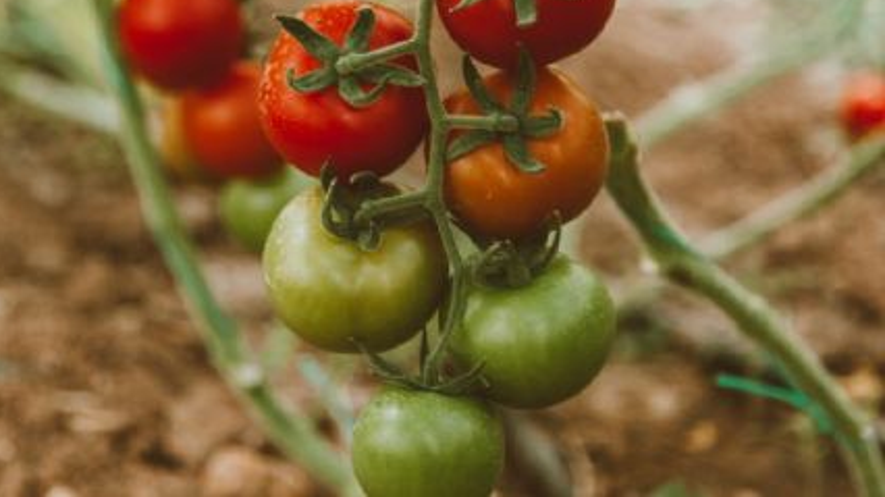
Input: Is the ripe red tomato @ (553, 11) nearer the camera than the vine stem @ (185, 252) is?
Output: Yes
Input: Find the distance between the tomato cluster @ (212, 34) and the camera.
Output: The depth is 64.9 centimetres.
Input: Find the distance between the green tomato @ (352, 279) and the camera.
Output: Somewhere near 49.5 centimetres.
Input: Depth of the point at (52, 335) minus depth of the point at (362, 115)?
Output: 35.8 centimetres.
